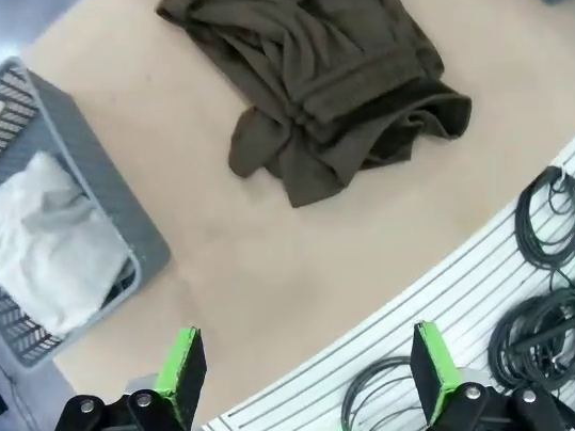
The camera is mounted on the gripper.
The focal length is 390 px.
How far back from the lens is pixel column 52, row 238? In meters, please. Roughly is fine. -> 0.36
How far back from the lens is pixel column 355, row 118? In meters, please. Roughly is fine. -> 0.40
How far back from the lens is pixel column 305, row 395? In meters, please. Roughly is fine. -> 0.61
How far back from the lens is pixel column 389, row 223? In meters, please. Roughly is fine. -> 0.46
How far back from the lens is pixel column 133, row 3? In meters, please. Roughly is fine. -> 0.45
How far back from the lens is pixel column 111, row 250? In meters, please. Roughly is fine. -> 0.40
